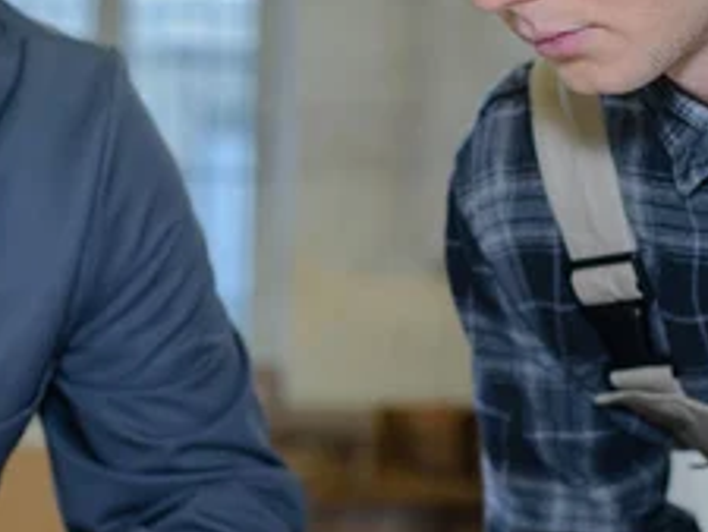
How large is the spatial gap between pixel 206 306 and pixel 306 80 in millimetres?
8381

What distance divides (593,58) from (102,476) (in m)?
0.67

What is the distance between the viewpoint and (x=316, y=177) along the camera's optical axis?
1024 centimetres

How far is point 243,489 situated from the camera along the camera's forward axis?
189 cm

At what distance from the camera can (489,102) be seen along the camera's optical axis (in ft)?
6.25

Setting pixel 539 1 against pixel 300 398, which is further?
pixel 300 398

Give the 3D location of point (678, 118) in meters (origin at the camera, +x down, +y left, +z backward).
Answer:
(-0.13, -0.28, -1.74)

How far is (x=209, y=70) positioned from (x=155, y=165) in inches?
335

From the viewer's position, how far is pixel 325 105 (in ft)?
33.7

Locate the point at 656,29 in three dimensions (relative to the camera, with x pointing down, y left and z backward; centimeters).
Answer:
(-18, -24, -157)

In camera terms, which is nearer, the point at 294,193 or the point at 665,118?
the point at 665,118

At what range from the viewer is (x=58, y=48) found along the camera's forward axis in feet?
6.45

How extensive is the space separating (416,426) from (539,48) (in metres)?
6.76

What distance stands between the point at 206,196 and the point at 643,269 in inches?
341

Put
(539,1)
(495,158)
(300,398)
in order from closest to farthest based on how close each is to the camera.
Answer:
1. (539,1)
2. (495,158)
3. (300,398)

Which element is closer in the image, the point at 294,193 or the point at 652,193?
the point at 652,193

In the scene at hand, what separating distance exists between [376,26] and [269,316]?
1582 mm

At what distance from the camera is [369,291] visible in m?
9.72

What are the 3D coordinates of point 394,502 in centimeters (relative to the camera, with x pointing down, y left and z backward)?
(97, -17, -826)

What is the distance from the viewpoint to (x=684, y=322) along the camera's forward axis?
1775mm

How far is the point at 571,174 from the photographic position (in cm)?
178

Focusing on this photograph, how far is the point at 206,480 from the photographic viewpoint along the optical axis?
1903mm

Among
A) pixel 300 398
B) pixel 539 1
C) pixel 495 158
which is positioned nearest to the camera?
pixel 539 1
